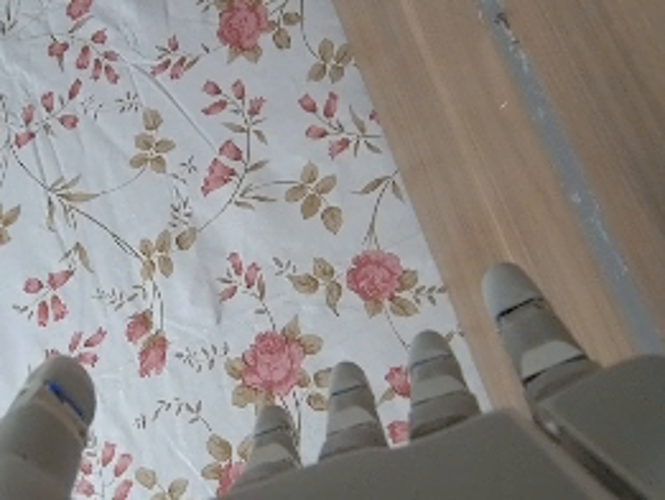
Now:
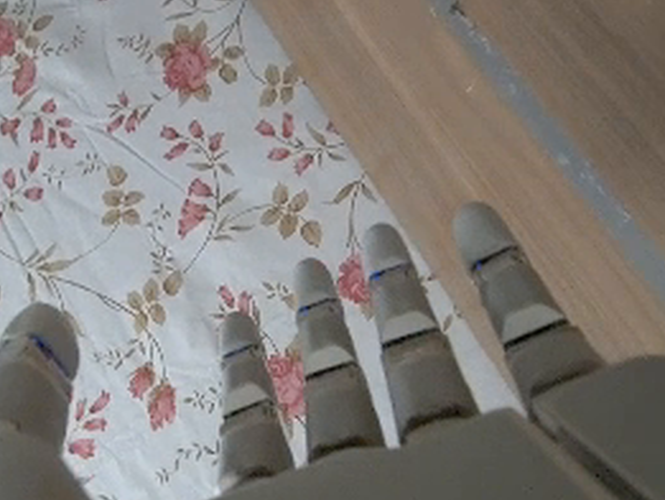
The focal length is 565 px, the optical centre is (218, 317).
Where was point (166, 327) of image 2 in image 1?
[172, 280]
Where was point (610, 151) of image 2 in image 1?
[620, 199]
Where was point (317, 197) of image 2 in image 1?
[344, 184]
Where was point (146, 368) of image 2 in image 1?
[145, 316]
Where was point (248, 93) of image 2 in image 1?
[298, 64]
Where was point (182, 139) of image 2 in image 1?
[223, 96]
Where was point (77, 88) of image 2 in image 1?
[130, 23]
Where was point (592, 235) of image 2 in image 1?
[591, 281]
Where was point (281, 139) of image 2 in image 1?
[322, 118]
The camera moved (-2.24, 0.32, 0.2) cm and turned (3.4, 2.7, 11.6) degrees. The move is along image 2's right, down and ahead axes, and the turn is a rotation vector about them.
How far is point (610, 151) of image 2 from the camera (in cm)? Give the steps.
Match in image 1: (620, 199)
Lens distortion: small, but non-square pixels can throw off triangulation
Depth by eye: about 23.0 cm
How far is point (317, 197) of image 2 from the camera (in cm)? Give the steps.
Match in image 1: (344, 184)
Lens distortion: small, but non-square pixels can throw off triangulation
Depth by eye: about 53.5 cm
